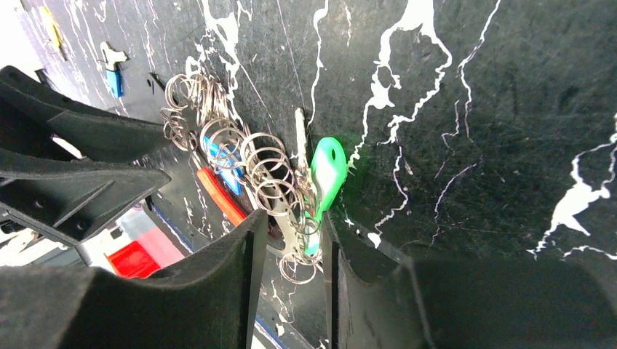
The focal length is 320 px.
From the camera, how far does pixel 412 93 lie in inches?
4.03

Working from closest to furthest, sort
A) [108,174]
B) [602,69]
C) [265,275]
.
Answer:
[602,69]
[108,174]
[265,275]

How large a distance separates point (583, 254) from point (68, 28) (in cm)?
46.9

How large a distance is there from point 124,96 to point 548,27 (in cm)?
35.1

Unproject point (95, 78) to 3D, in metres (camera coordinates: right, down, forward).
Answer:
(-0.247, -0.116, 0.362)

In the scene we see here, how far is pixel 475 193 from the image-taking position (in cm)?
10.3

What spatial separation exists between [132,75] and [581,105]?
0.999ft

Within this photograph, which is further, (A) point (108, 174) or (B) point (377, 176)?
(A) point (108, 174)

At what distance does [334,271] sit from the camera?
100 millimetres

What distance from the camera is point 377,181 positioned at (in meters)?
0.131

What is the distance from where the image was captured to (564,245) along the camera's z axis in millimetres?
91

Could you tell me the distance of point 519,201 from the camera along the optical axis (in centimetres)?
9.4

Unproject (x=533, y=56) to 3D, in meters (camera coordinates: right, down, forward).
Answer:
(0.055, -0.030, 0.076)

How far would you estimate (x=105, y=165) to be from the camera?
20.9 cm

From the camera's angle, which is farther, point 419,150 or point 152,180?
point 152,180

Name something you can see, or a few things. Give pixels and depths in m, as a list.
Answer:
- green key (326, 174): 0.142 m
- loose blue key (113, 80): 0.307 m

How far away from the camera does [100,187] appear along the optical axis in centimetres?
21.3

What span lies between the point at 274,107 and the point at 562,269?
138 mm
